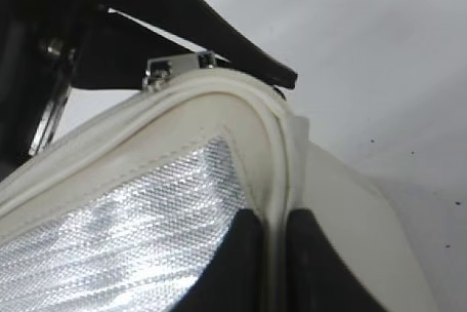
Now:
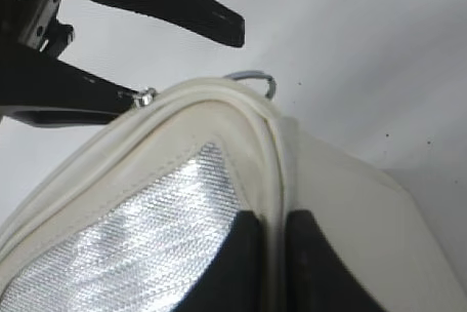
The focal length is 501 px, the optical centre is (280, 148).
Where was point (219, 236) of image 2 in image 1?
[214, 226]
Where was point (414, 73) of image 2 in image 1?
[405, 84]
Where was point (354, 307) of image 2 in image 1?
on the gripper
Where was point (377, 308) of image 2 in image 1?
on the gripper
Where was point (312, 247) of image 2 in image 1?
on the gripper
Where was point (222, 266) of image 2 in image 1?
on the gripper
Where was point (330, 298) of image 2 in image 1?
on the gripper
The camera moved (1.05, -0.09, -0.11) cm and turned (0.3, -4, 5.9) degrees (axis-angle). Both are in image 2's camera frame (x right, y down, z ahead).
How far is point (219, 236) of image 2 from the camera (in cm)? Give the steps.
Match in image 1: (214, 226)
Lens distortion: small
Corrected for the turn = (214, 226) rotated by (-0.3, 4, -5.9) degrees = (258, 233)
Parallax in x = 258 - 219 = 39 px
Pixels from centre = 258 - 280 = -22 px
Depth = (focal length × move right - pixels from centre × move ahead) / parallax = (501 × 1.05 - (-22) × (-0.11)) / 39 = (526.05 - 2.42) / 39 = 523.63 / 39 = 13.4 cm
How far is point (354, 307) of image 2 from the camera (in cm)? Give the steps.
Match in image 1: it moves with the camera, so can't triangulate
Depth by eye ≈ 7.9 cm
